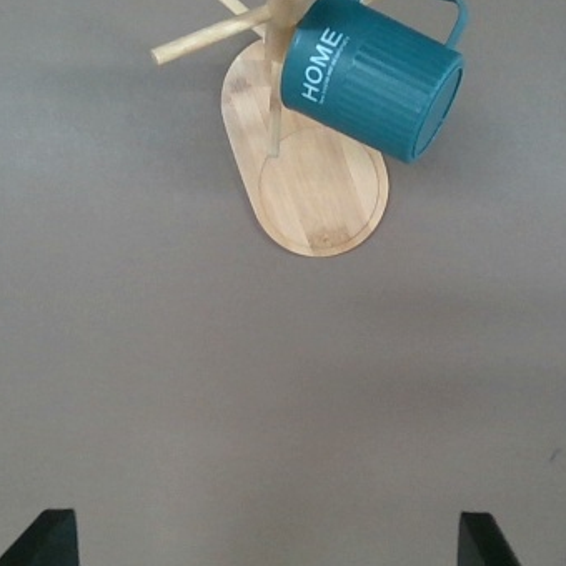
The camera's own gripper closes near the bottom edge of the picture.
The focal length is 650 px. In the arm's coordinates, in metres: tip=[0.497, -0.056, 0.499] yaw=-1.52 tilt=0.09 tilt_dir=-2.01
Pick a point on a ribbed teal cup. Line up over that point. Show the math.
Ribbed teal cup: pixel (367, 75)
Spot straight below the gripper: (257, 303)
Offset right in the image ≈ 0.070 m
Offset up in the image ≈ 0.170 m
Image right, in the arm's axes = (cos(yaw), sin(yaw)) = (cos(-1.52), sin(-1.52)) = (0.051, -0.999)
Image up, in the arm's axes = (-sin(yaw), cos(yaw)) = (0.999, 0.051)
Move = offset right × image right + offset up × image up = 0.070 × (0.051, -0.999) + 0.170 × (0.999, 0.051) = (0.173, -0.061) m
New position = tip + move = (0.497, -0.056) + (0.173, -0.061) = (0.670, -0.117) m
Distance to move = √(0.173² + (-0.061)²) = 0.183 m
Already lined up (within 0.02 m)? 0.183 ≥ 0.02, so no
